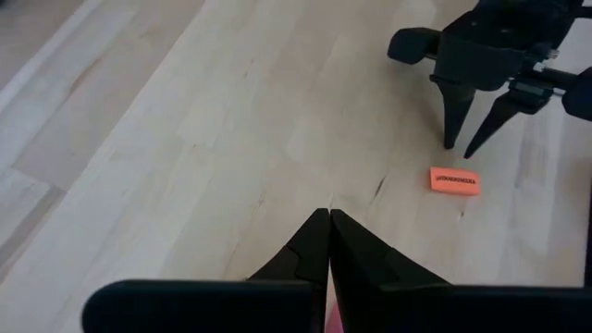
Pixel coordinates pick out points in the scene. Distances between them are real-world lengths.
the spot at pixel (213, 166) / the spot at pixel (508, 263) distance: 11.9 in
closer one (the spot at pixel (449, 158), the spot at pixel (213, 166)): the spot at pixel (213, 166)
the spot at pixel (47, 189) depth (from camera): 9.4 in
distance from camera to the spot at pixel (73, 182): 9.6 in
